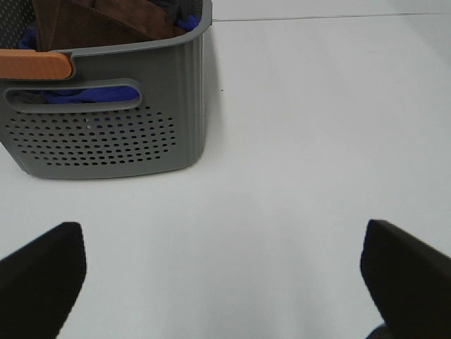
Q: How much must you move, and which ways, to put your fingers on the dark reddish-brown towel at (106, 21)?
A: Left by 14.0 cm, up by 7.2 cm, forward by 36.4 cm
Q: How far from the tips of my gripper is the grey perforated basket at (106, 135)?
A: Approximately 28.2 cm
